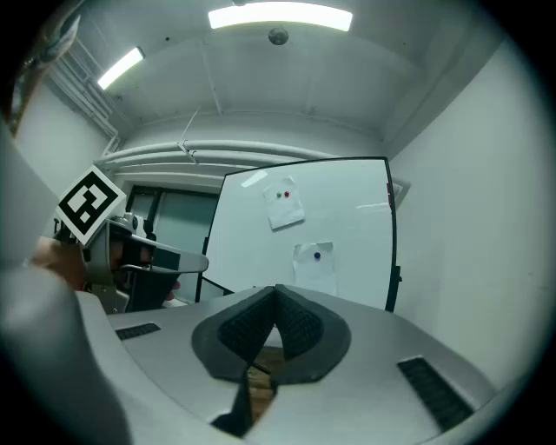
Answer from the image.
The surface at (221,133) appears at a camera distance of 1.83 m.
The surface at (327,129) appears at a camera distance of 1.83 m.
The surface at (197,220) appears at a camera distance of 1.92 m.
The surface at (340,104) appears at a camera distance of 1.55 m.
